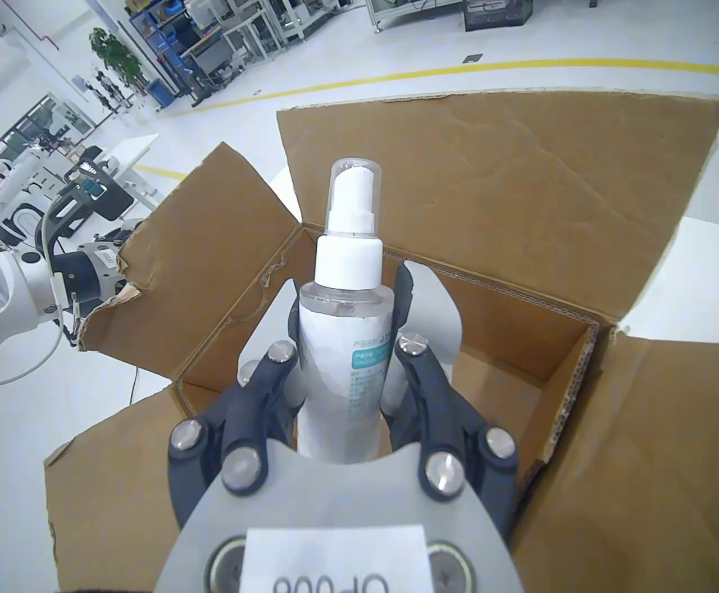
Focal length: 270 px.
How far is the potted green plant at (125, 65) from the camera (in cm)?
392.9
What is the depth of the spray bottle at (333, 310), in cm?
10.5
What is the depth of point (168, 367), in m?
0.275
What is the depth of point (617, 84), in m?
1.187
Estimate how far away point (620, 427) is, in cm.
12.2
